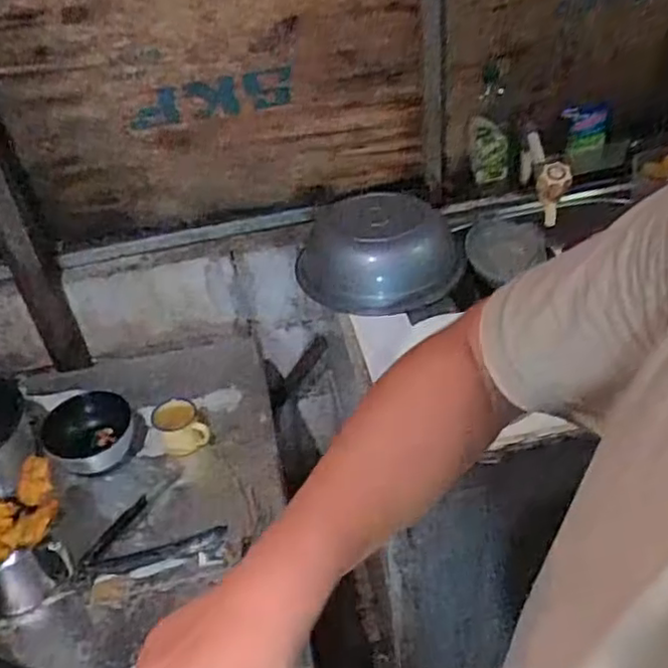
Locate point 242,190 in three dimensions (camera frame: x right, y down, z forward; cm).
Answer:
(-18.9, -29.7, 141.3)

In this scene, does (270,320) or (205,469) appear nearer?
(205,469)

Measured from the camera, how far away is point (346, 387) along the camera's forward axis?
5.598ft

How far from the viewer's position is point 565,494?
1.102 m

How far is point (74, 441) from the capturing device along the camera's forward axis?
115.5cm

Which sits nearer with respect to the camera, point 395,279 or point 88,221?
point 395,279

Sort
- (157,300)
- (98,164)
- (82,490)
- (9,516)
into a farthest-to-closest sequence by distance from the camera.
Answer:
(157,300), (98,164), (82,490), (9,516)

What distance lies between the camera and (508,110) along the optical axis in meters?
1.381

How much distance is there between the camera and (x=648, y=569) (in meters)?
0.286

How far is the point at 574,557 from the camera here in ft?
1.147

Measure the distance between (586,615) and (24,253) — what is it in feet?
4.267

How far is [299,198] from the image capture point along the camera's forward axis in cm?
144.0

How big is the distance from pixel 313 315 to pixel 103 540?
0.678 m

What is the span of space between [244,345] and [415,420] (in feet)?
3.663

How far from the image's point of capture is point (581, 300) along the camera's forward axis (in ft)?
1.221

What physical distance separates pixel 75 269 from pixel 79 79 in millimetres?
394

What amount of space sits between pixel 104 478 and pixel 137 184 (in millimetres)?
578

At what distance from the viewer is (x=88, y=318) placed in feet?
4.712

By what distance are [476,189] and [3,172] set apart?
0.933 metres

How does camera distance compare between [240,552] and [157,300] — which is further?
[157,300]

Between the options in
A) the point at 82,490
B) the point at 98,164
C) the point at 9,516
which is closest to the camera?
the point at 9,516

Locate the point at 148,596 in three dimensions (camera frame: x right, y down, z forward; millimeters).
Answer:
(-265, 374, 973)

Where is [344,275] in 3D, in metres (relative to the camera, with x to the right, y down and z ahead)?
(0.018, -0.101, 1.168)
